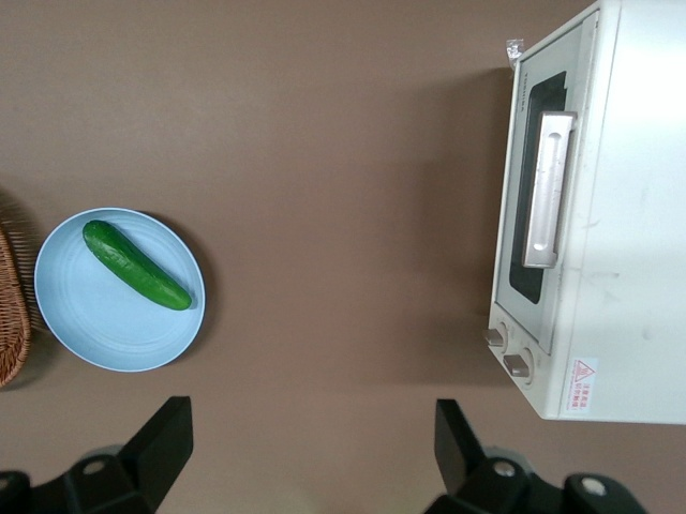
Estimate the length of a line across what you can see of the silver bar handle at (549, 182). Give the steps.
Real size: about 13.4 cm
Opposite edges: (539, 267), (559, 111)
Apparent size = sqrt((559 - 539)^2 + (267 - 111)^2) = 157 px
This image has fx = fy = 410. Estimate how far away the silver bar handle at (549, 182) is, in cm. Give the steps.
Distance from the camera = focal length * real size / apparent size = 410 * 13.4 / 157 = 35.0 cm
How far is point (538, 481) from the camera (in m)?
0.10
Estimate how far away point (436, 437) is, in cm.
13.4
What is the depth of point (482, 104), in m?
0.52
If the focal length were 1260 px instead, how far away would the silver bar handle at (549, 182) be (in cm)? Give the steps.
Distance from the camera = focal length * real size / apparent size = 1260 * 13.4 / 157 = 107.5 cm
